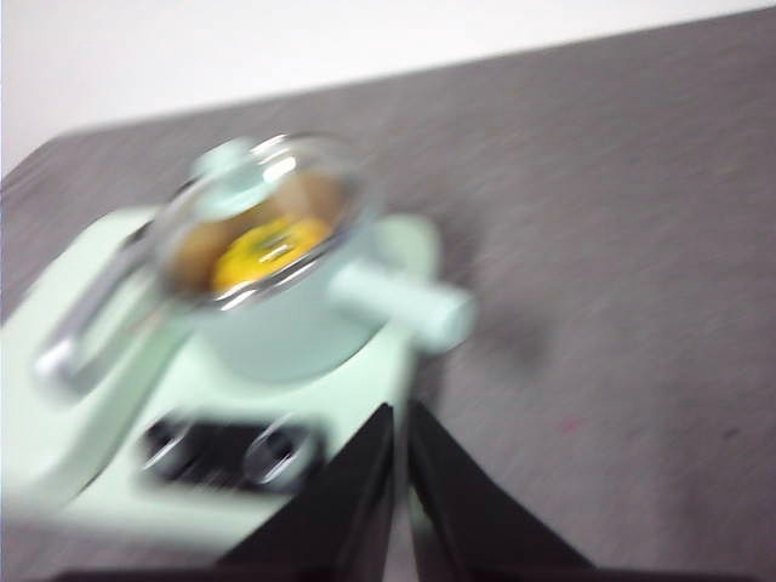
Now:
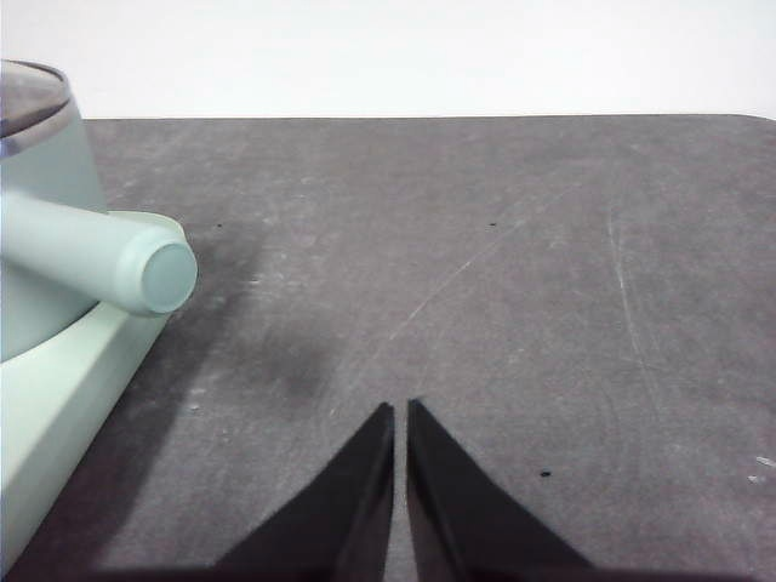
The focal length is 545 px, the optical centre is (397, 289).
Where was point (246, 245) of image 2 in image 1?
[468, 220]
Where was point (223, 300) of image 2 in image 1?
[459, 277]
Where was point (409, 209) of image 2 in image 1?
[609, 164]
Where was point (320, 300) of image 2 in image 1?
[536, 272]
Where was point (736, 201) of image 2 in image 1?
out of view
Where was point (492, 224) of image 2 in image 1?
[695, 175]
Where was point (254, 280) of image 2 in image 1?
[480, 256]
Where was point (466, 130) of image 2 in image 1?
[668, 44]
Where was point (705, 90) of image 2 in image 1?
out of view
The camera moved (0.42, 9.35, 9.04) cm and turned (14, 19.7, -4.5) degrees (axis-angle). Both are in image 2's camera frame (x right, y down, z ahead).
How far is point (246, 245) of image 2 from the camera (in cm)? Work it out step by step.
In image 1: (468, 220)
Lens distortion: small
Without the rotation = (468, 220) rotated by (-14, -19.7, 4.5) degrees = (278, 353)
Parallax in y = 353 − 245 = 108 px
Pixels from centre = 353 − 289 = 64 px
Depth = (focal length × move down − pixels from centre × move ahead) / parallax = (545 × 9.35 − 64 × 9.04) / 108 = (5095.75 − 578.56) / 108 = 4517.19 / 108 = 41.8 cm
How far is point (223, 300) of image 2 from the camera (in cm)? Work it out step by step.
In image 1: (459, 277)
Lens distortion: small
Without the rotation = (459, 277) rotated by (-14, -19.7, 4.5) degrees = (263, 412)
Parallax in y = 412 − 300 = 112 px
Pixels from centre = 412 − 289 = 123 px
Depth = (focal length × move down − pixels from centre × move ahead) / parallax = (545 × 9.35 − 123 × 9.04) / 112 = (5095.75 − 1111.92) / 112 = 3983.83 / 112 = 35.6 cm
